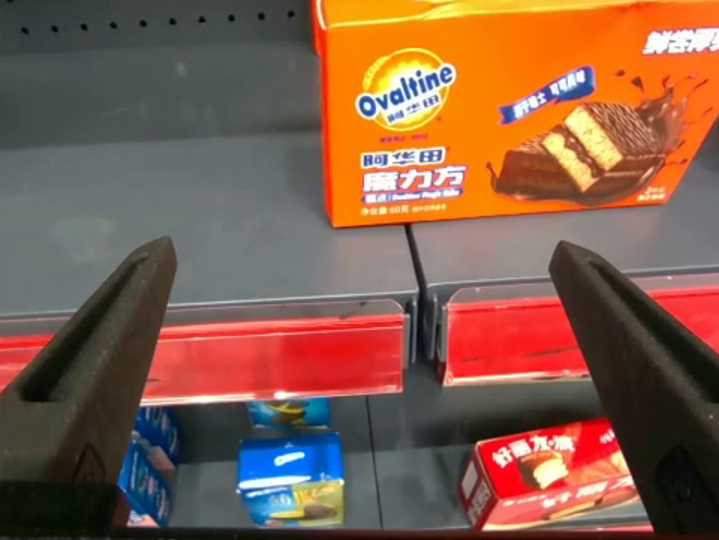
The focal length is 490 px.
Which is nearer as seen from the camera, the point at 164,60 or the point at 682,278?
the point at 682,278

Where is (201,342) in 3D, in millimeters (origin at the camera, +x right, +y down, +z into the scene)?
(-71, 33, 215)

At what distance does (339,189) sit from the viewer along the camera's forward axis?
9.14 inches

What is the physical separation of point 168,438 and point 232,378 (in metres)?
0.395

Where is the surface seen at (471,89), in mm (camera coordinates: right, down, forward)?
(45, -74, 203)

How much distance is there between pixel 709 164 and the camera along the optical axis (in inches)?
11.25

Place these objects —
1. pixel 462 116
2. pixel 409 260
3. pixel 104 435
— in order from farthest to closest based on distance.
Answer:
pixel 409 260 → pixel 462 116 → pixel 104 435

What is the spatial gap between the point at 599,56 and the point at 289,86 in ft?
0.723

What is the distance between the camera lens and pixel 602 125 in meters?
0.222

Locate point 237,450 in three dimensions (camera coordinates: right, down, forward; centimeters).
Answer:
(-14.9, 22.0, 58.8)

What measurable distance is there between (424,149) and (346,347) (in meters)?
0.096

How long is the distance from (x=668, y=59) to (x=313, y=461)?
408 mm

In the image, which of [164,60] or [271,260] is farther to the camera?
[164,60]

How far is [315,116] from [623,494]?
1.555 ft

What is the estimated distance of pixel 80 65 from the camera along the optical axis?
383mm

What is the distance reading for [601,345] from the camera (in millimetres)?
104

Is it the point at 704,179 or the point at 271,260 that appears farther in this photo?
the point at 704,179

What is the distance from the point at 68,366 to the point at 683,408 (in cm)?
10.1

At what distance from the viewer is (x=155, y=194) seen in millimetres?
274

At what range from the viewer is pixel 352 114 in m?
0.205

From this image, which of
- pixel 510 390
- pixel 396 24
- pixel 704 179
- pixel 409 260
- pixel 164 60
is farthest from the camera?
pixel 510 390

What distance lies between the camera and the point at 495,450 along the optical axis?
0.481 metres

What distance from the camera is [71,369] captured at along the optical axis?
0.261 feet
